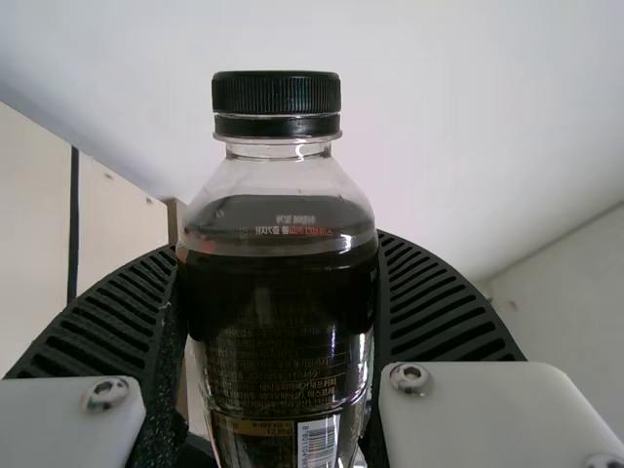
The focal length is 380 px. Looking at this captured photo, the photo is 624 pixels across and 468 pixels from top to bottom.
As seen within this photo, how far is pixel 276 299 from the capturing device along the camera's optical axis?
3.75 inches

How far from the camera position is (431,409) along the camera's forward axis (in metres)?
0.06

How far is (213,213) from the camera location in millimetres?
102

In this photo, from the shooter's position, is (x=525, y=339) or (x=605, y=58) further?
(x=525, y=339)

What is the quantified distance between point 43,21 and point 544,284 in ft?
7.90

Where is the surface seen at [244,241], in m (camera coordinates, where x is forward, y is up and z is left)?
(0.096, -0.003, 0.017)

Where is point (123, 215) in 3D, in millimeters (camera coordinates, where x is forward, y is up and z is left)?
(738, 23, 368)

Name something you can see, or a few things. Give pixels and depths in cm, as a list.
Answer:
- cap (277,102): 9.7 cm

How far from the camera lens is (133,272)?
4.22 inches

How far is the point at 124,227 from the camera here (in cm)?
73.6

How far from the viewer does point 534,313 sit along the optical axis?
2.22m

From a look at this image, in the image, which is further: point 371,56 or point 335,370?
point 371,56

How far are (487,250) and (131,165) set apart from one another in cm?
159.5

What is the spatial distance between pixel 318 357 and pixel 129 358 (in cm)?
4.6

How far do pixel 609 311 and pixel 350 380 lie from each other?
214.8cm

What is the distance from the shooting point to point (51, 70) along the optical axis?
0.54m

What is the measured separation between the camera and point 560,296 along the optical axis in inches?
79.81

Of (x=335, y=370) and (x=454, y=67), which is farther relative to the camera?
(x=454, y=67)
